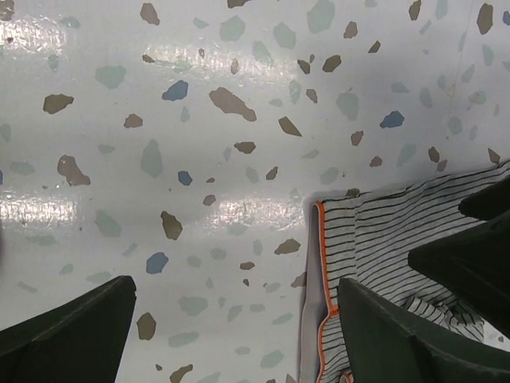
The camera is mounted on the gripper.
[request] would sliding the gripper to the right take it further from the striped cloth at pixel (363, 236)? Reply YES or NO.
[reply] NO
[request] If the camera-carrying gripper advances 5.3 cm, do the fingertips travel past the point even with the striped cloth at pixel (363, 236)? Reply YES or NO.
[reply] NO
